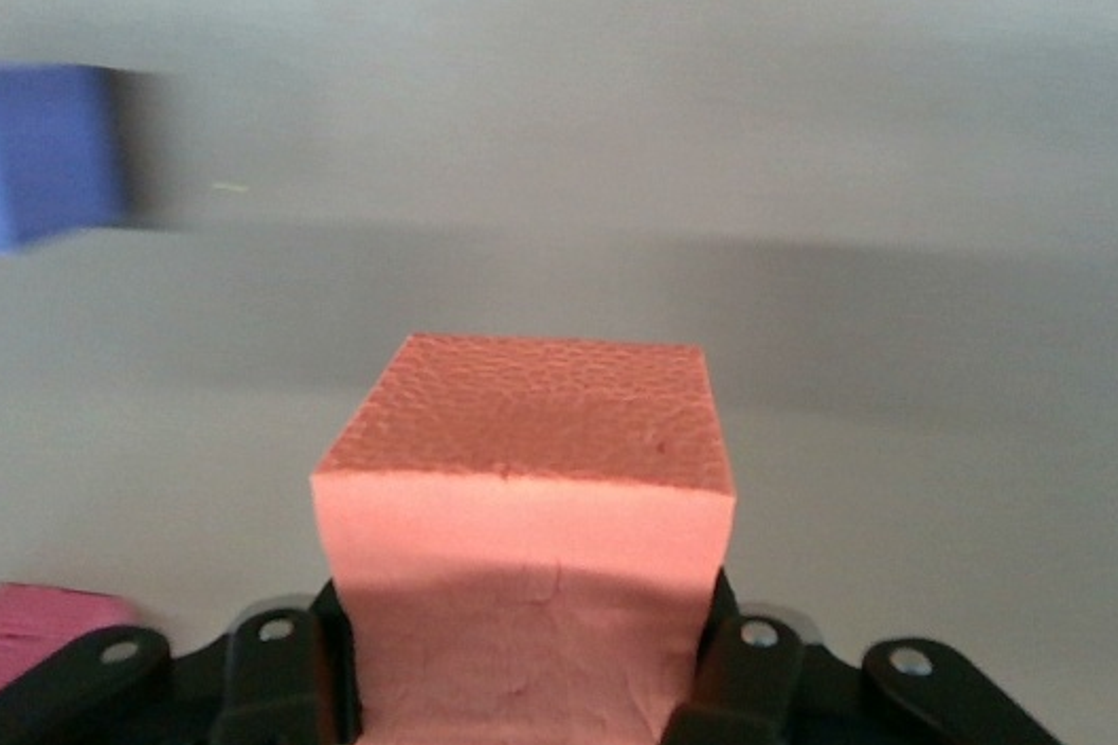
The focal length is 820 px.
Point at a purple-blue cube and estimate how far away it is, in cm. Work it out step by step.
Pixel: (13, 153)
Opposite edges: (15, 66), (15, 246)
Apparent span = 246 - 66 = 180 px
Physical span ≈ 5.9 cm
Distance = focal length × physical span / apparent span = 820 × 5.9 / 180 = 26.9 cm
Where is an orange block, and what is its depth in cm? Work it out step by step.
Pixel: (526, 496)
Opposite edges: (329, 556), (723, 556)
Apparent span = 723 - 329 = 394 px
Physical span ≈ 5.6 cm
Distance = focal length × physical span / apparent span = 820 × 5.6 / 394 = 11.7 cm
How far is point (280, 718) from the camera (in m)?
0.089
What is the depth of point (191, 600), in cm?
36.8
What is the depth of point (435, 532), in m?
0.114
